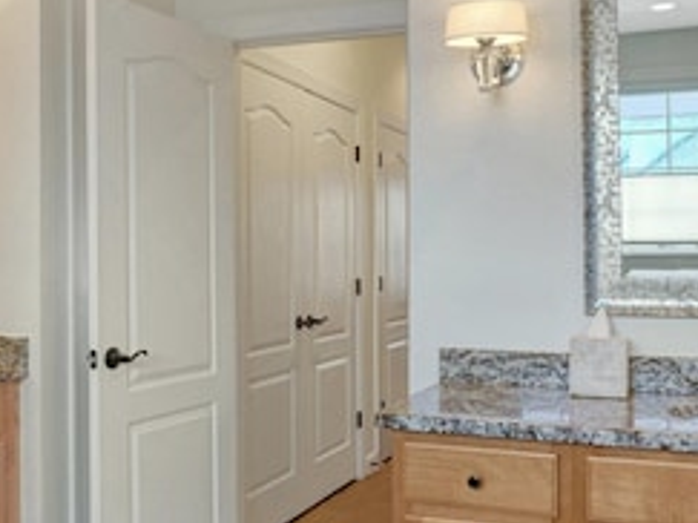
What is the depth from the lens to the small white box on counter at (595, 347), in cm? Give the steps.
Opposite edges: (599, 306), (599, 399)
Actual size across the line of sight ≈ 23.4 cm
Apparent size = 399 - 306 = 93 px
Focal length ≈ 860 px
Distance = focal length * actual size / apparent size = 860 * 23.4 / 93 = 216.4 cm
